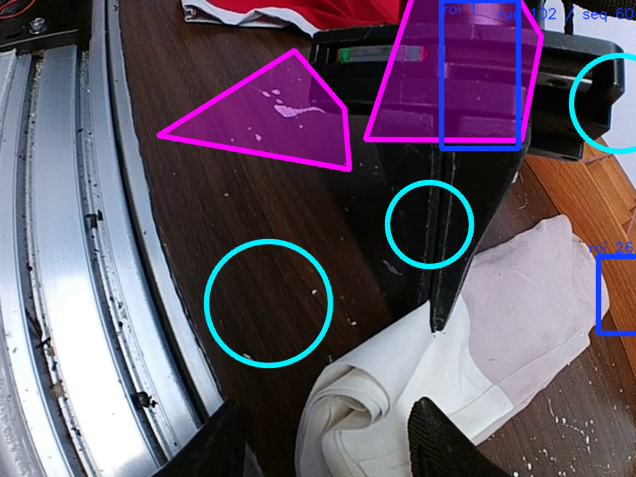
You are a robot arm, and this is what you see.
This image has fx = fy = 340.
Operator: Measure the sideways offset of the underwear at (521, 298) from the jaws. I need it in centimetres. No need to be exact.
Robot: Right by 12 cm
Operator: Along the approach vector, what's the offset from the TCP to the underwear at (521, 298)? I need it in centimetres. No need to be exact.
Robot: 8 cm
